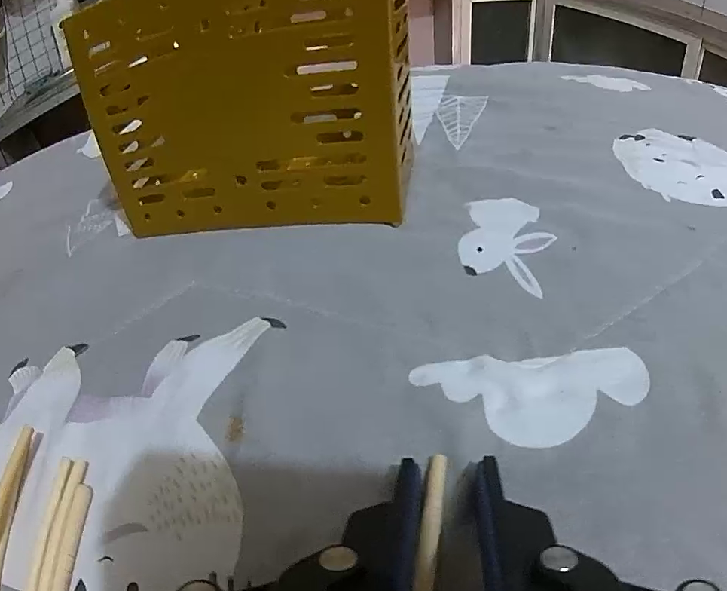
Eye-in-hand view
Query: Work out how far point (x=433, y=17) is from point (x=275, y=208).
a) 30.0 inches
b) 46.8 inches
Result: b
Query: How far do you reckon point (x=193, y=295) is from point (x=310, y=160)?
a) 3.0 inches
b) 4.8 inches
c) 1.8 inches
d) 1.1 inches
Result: a
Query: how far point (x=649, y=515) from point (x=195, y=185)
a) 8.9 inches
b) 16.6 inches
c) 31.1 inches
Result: a
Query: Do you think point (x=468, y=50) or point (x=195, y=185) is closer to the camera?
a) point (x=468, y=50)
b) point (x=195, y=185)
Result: b
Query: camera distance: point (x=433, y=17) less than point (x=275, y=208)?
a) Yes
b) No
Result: b
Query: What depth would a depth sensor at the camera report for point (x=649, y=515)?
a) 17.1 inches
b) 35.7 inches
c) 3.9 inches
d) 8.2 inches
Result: c
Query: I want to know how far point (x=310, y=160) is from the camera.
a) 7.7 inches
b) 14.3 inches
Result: a
